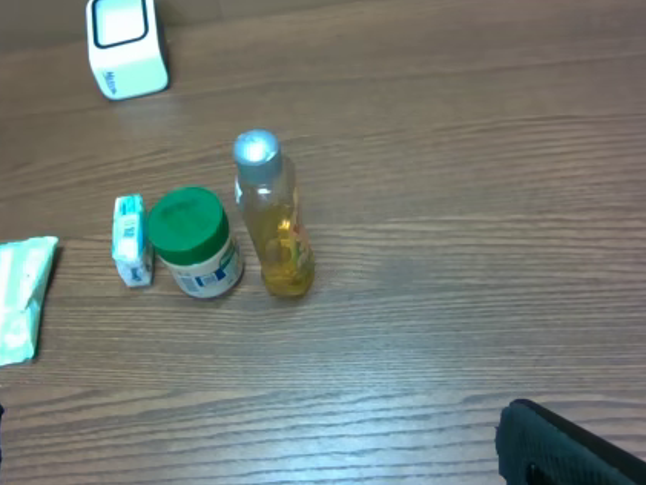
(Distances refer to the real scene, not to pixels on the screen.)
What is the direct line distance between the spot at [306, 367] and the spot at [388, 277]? ~10.9 cm
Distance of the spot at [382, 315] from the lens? About 42.8 cm from the camera.
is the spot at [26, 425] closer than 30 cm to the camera no
